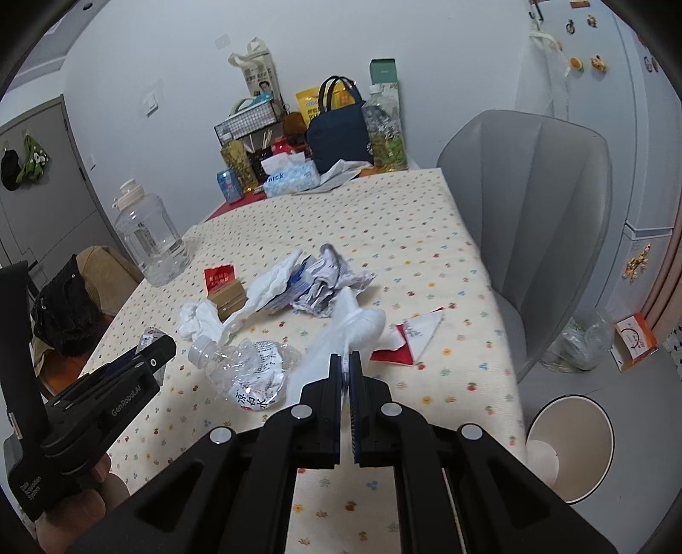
**Question:** Estimate how far from the lens pixel (274, 318) is. Give it in centimeters. Tell me briefly.
**Answer:** Looks like 29.2 cm.

**Question:** Estimate how far from the lens pixel (286, 85) is. Give it in centimeters. Tell me briefly.
**Answer:** Looks like 77.4 cm.

**Question:** Estimate how far from the lens pixel (158, 183) is. Give it in centimeters. Tell me briefly.
**Answer:** Looks like 107.2 cm.

**Question:** Estimate how far from the lens pixel (180, 173) is. Give it in centimeters. Tell me briefly.
**Answer:** Looks like 103.8 cm.

**Question:** Estimate how far from the lens pixel (515, 156) is. Give it in centimeters. Tell me briefly.
**Answer:** Looks like 44.6 cm.

